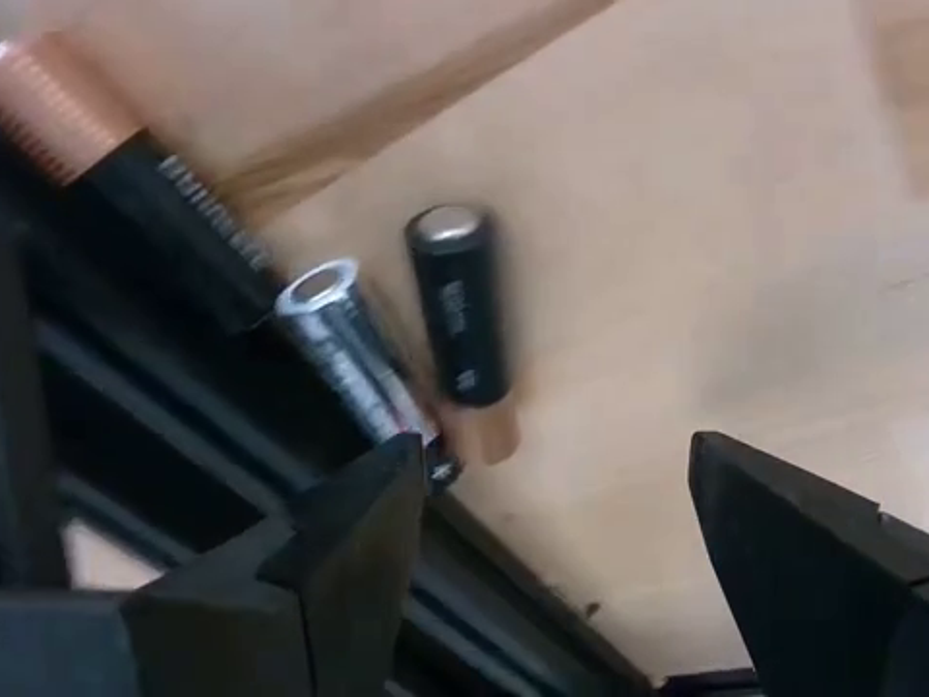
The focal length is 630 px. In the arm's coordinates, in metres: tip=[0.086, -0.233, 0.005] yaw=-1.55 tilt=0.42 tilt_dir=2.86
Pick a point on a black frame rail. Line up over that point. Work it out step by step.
Black frame rail: pixel (2, 446)
Going straight down, the gripper lands at: (573, 394)
Offset right in the picture ≈ -0.068 m
Offset up in the picture ≈ 0.029 m, ignoring height (the point only appears below the landing spot because of the viewpoint)
Picture right, in the arm's axes = (cos(yaw), sin(yaw)) = (cos(-1.55), sin(-1.55)) = (0.021, -1.000)
Picture up, in the arm's axes = (-sin(yaw), cos(yaw)) = (1.000, 0.021)
Move = offset right × picture right + offset up × picture up = -0.068 × (0.021, -1.000) + 0.029 × (1.000, 0.021) = (0.028, 0.069) m
New position = tip + move = (0.086, -0.233) + (0.028, 0.069) = (0.114, -0.164) m
Distance to move = √(0.028² + 0.069²) = 0.074 m
Lined up already (within 0.02 m)? 0.074 ≥ 0.02, so no
